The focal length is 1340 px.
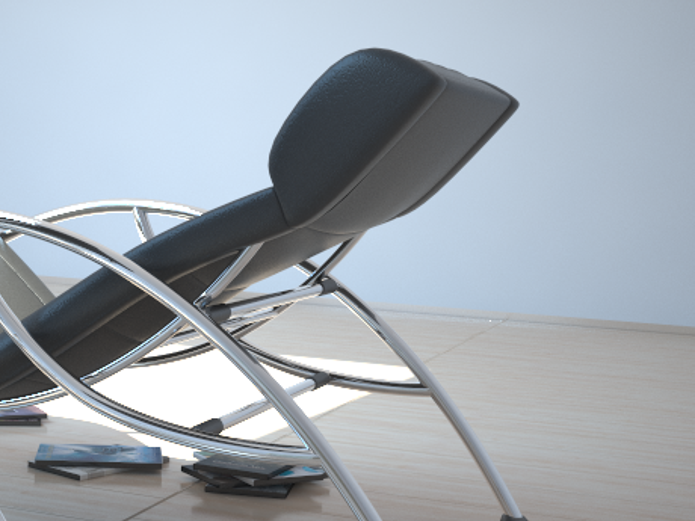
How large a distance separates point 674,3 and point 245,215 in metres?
4.92

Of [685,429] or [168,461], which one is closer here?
[168,461]

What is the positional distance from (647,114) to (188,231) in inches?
191

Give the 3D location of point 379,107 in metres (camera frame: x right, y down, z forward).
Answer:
(0.05, -0.24, 2.13)

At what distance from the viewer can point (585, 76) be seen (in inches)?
269

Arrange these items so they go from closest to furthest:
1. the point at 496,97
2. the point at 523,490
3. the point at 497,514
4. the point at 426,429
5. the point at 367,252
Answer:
the point at 496,97
the point at 497,514
the point at 523,490
the point at 426,429
the point at 367,252

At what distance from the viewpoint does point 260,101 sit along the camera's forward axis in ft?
24.0

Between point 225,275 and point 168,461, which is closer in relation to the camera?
point 225,275

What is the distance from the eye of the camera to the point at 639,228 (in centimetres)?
679

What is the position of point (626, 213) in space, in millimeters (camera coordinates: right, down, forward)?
(1354, -224, 6801)

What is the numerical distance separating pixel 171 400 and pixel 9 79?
412 cm

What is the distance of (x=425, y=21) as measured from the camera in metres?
7.03

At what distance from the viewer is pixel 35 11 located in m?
7.68

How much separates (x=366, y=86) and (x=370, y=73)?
0.02 m

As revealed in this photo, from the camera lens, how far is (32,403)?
2395 millimetres

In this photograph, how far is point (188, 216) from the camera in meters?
3.04

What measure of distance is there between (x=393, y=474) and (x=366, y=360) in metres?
1.96

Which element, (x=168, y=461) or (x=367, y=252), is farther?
(x=367, y=252)

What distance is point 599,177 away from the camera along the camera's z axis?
22.4 ft

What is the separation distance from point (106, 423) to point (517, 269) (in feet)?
11.7

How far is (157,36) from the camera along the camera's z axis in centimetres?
747

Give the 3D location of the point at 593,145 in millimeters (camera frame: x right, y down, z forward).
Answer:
(1196, -560, 6826)

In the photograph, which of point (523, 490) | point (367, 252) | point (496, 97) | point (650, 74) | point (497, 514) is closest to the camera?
point (496, 97)
